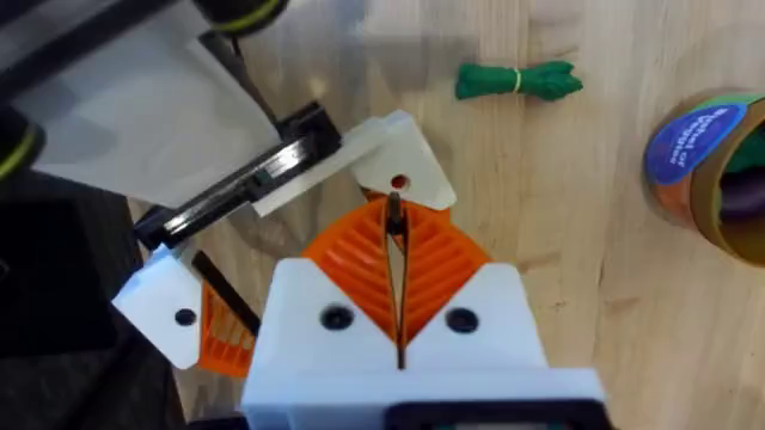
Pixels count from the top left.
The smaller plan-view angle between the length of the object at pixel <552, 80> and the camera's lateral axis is 0°.
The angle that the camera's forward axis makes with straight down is 20°.
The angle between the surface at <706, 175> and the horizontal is 86°.
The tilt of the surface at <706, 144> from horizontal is 86°.
